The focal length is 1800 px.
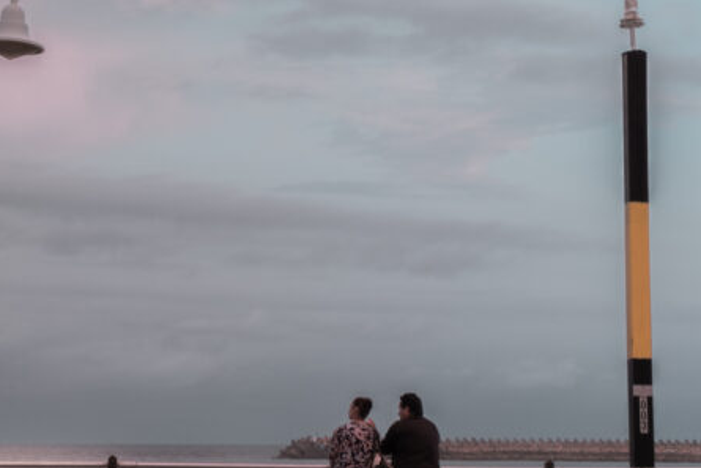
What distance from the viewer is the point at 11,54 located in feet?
55.1

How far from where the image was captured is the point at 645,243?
59.4ft

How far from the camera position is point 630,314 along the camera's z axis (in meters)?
18.0

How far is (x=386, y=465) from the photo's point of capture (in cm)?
1675

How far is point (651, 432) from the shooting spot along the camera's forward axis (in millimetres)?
17875

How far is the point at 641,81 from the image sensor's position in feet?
60.0
